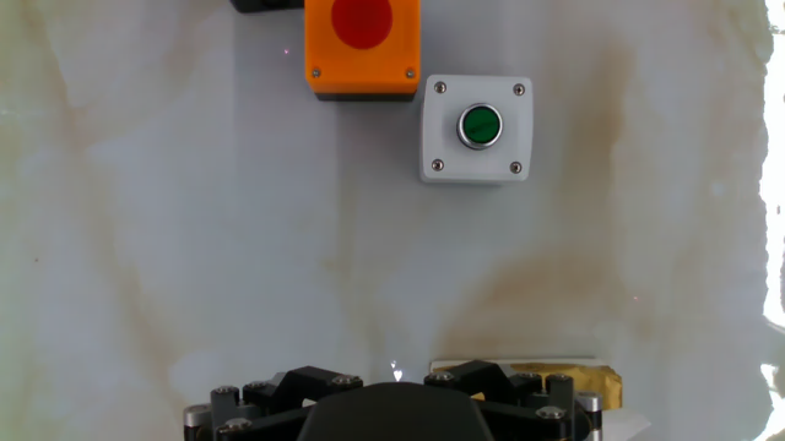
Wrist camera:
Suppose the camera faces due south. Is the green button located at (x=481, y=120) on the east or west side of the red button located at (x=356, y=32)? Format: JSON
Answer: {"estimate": "west"}
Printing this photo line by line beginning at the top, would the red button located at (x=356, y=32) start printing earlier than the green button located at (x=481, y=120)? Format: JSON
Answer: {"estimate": "yes"}
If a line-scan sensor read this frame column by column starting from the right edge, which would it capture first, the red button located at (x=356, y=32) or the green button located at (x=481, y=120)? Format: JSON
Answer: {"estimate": "the green button"}
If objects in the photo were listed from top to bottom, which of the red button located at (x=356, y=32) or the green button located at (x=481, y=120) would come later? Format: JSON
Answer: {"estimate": "the green button"}
